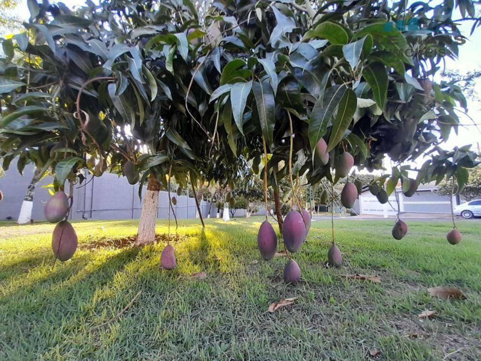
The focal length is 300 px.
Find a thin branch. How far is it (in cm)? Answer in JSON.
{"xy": [118, 314], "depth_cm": 140.4}
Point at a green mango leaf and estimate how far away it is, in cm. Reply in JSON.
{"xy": [265, 109], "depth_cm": 88.2}
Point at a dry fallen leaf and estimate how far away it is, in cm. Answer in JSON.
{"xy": [363, 277], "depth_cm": 178.6}
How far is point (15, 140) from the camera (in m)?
1.016
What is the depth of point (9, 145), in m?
1.009
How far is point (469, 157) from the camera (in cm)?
121.3
